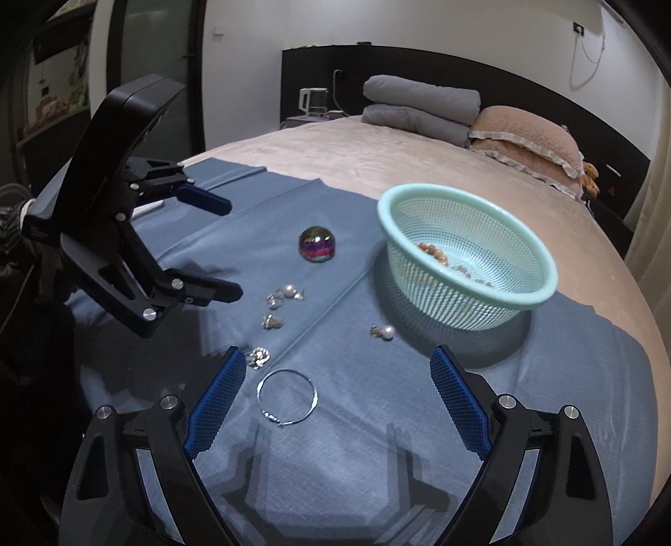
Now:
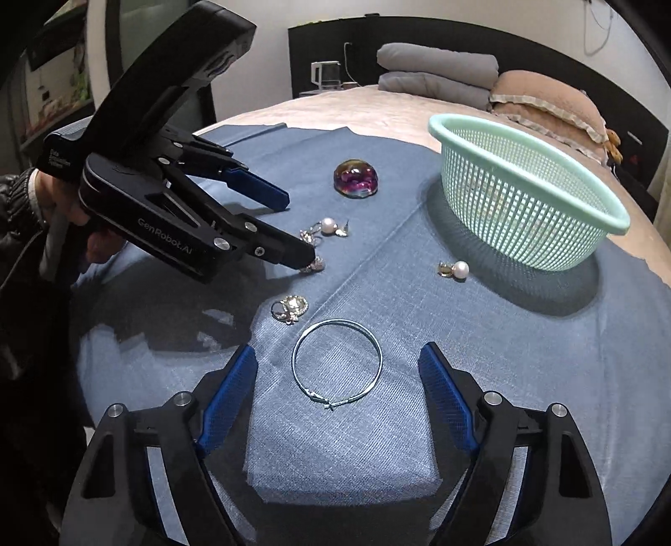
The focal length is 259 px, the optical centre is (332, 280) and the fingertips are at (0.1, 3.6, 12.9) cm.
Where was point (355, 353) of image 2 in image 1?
[299, 392]
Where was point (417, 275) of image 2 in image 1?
[353, 335]
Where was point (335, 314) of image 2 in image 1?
[287, 364]
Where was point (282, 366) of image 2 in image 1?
[250, 397]
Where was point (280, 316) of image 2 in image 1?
[250, 363]
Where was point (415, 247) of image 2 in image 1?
[356, 310]
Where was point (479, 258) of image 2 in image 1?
[409, 320]
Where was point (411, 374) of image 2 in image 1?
[337, 409]
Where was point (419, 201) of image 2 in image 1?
[368, 265]
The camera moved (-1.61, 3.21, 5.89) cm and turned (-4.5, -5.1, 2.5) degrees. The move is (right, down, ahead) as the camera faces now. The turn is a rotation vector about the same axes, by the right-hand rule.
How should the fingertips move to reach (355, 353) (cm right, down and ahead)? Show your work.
In image 1: (299, 392)
Lens distortion: too large to triangulate
Depth by eye ≈ 12.3 cm
Right of the camera = (x - centre x) · depth / focal length = (355 - 332) · 12.3 / 259 = 1.1 cm
Down from the camera = (y - centre y) · depth / focal length = (353 - 280) · 12.3 / 259 = 3.5 cm
From the fingertips = (right, down, depth) - fingertips = (1.1, 3.5, 12.3) - (0.1, 3.6, 12.9) = (1.0, -0.1, -0.6) cm
Between the fingers? yes
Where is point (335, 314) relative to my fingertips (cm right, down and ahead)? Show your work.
In image 1: (287, 364)
Lens distortion: too large to triangulate
Depth by eye ≈ 13.9 cm
Right of the camera = (x - centre x) · depth / focal length = (335 - 332) · 13.9 / 259 = 0.2 cm
Down from the camera = (y - centre y) · depth / focal length = (314 - 280) · 13.9 / 259 = 1.8 cm
From the fingertips = (right, down, depth) - fingertips = (0.2, 1.8, 13.9) - (0.1, 3.6, 12.9) = (0.1, -1.8, 1.0) cm
Between the fingers? maybe
